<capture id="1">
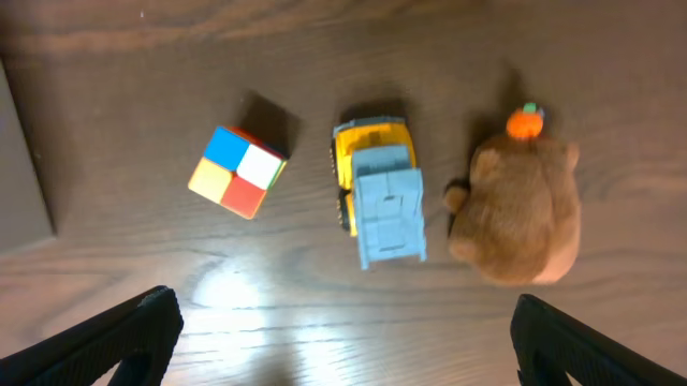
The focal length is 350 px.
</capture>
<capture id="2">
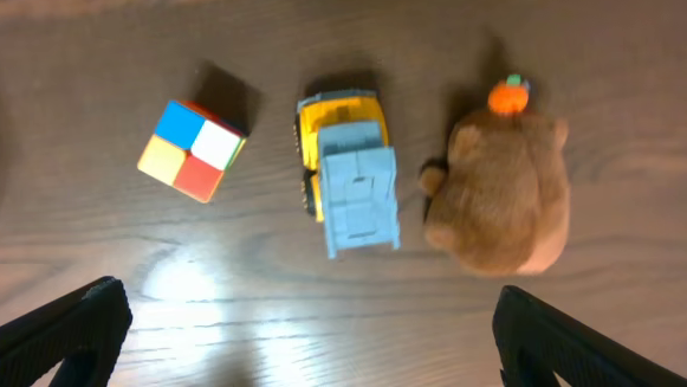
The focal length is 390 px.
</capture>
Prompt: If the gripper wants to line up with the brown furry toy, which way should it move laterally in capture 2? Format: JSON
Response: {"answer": "right"}

